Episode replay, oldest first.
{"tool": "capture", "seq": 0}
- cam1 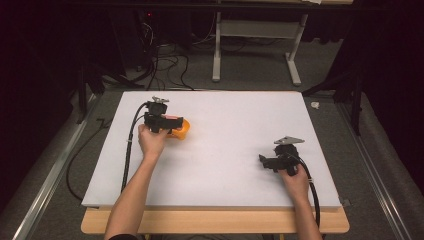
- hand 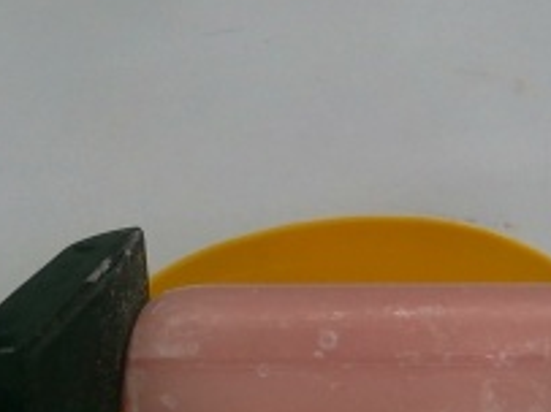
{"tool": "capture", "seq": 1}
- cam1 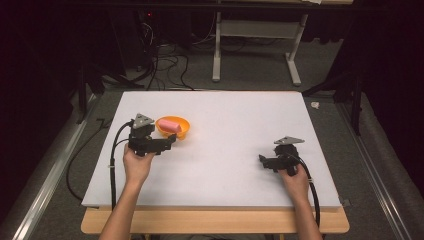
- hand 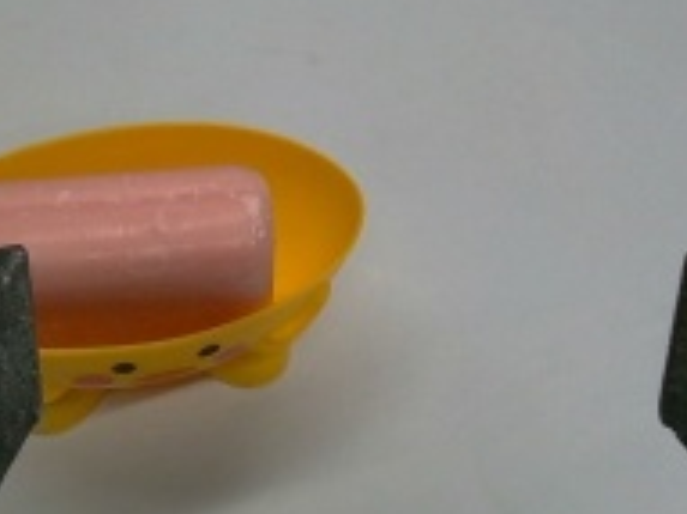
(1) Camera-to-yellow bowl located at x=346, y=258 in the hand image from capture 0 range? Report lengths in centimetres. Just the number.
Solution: 15.3
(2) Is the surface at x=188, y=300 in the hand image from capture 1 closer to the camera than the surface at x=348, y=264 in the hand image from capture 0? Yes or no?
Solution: No
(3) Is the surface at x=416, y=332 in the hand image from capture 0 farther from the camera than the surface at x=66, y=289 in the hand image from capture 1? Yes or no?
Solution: No
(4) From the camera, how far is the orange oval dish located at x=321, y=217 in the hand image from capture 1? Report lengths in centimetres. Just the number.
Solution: 23.1
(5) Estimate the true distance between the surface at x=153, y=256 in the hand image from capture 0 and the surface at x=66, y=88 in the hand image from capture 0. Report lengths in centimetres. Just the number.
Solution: 9.0
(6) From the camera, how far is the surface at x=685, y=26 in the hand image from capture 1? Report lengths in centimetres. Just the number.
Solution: 40.8
